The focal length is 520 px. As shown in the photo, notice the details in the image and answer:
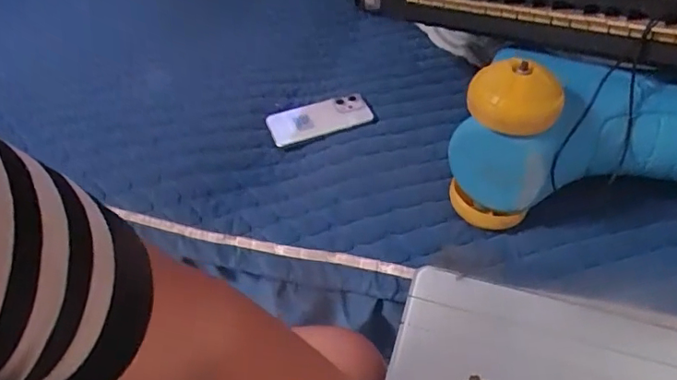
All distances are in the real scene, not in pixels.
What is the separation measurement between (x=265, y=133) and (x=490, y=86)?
0.369m

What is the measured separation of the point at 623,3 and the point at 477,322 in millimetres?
448

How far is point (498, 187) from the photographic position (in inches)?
24.36

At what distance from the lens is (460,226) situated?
679 mm

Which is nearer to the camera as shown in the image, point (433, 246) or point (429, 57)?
point (433, 246)

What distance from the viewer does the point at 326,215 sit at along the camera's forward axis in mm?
707

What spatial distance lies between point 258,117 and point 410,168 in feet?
0.841

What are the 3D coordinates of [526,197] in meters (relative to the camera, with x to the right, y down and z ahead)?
(0.217, 0.009, 0.603)

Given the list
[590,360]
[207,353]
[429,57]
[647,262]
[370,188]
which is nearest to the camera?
[207,353]

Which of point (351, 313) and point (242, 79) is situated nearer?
point (351, 313)

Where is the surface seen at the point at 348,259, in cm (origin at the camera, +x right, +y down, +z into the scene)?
(1.2, 8.9, 66.2)

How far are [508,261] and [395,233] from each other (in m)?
0.143

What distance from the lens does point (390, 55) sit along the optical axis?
38.48 inches

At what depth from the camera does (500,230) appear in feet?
2.160

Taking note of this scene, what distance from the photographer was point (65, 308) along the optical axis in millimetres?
249

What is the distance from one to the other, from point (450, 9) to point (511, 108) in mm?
261

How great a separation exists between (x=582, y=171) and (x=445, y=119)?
285 millimetres

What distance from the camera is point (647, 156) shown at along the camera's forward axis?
23.69 inches

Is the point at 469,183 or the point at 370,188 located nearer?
the point at 469,183

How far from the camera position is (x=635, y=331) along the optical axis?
53.6 cm

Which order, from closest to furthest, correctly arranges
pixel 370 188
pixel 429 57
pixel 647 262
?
1. pixel 647 262
2. pixel 370 188
3. pixel 429 57

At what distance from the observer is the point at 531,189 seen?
0.590 meters

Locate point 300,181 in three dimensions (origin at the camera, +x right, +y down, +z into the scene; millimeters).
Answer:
(-56, -13, 767)
